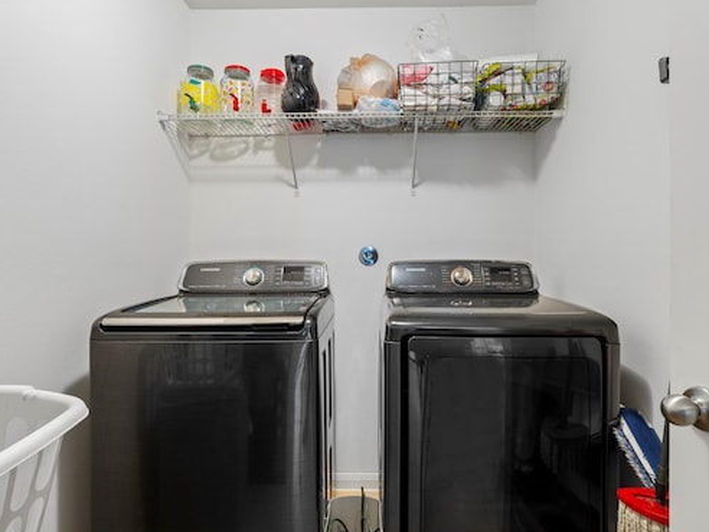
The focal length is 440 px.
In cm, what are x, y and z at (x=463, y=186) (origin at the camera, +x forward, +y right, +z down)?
(214, 54, -39)

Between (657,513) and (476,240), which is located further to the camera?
(476,240)

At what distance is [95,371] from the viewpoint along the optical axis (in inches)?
50.8

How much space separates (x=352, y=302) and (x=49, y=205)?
1301 millimetres

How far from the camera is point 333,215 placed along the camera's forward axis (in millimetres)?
2156

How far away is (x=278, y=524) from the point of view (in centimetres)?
129

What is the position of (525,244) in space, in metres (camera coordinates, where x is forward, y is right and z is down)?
(2.14, 0.84, -0.11)

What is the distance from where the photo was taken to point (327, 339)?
167 cm

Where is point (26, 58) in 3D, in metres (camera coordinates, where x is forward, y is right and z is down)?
(1.14, -0.86, -0.54)

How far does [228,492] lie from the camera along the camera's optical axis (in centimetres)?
129

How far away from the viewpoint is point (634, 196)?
1.32 m

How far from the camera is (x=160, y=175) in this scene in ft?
6.19

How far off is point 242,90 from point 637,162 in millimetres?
1560

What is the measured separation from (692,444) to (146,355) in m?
1.29

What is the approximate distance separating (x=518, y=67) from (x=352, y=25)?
87 centimetres

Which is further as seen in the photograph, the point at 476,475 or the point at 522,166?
the point at 522,166

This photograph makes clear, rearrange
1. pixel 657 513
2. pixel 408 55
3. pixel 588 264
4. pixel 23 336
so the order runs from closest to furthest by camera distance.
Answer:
1. pixel 657 513
2. pixel 23 336
3. pixel 588 264
4. pixel 408 55

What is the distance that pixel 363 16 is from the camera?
212cm

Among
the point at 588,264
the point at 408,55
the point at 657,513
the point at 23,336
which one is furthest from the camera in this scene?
the point at 408,55

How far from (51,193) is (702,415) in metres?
1.57

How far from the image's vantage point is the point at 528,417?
4.14 feet

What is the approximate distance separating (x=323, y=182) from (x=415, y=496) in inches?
56.3

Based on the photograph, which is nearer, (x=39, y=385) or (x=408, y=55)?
(x=39, y=385)
